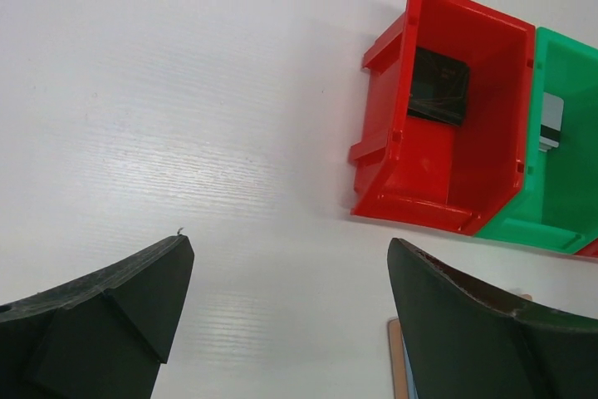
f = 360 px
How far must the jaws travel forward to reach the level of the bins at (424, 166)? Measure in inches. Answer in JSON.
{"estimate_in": 6.5}
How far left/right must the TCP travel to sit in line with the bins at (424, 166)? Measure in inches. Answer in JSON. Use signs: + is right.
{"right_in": 4.8}
